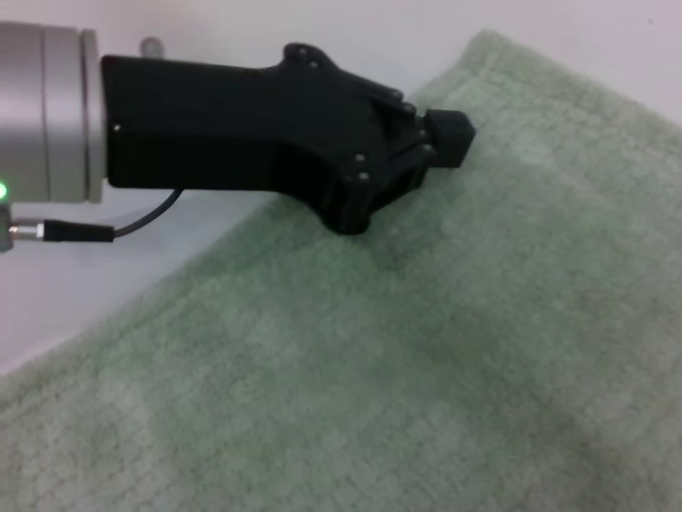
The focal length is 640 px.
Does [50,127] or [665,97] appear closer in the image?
[50,127]

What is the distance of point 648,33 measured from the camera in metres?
0.319

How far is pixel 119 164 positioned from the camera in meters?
0.211

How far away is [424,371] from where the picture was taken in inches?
9.34

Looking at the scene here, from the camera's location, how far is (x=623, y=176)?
0.269 meters

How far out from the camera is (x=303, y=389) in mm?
239

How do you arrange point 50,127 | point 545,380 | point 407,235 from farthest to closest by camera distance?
point 407,235, point 545,380, point 50,127

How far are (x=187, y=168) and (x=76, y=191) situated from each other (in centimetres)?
3.6

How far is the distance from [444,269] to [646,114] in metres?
0.115

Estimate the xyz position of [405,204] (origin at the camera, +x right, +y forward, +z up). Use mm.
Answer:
(25, 279, 23)

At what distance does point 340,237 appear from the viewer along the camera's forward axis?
275mm

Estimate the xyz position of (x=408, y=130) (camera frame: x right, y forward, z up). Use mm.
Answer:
(24, 258, 51)

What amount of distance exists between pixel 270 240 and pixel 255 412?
3.01 inches

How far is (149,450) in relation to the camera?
9.19 inches

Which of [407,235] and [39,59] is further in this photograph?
[407,235]

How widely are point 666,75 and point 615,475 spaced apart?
0.624 ft

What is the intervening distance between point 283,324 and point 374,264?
0.045 meters

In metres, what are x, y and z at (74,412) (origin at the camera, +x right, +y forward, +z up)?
(-0.104, 0.246, -0.058)

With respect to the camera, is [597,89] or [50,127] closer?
[50,127]

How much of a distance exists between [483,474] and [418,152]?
0.121 metres

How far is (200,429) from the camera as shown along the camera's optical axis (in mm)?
236

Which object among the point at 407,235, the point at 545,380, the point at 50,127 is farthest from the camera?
the point at 407,235

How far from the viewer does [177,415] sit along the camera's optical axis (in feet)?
0.787
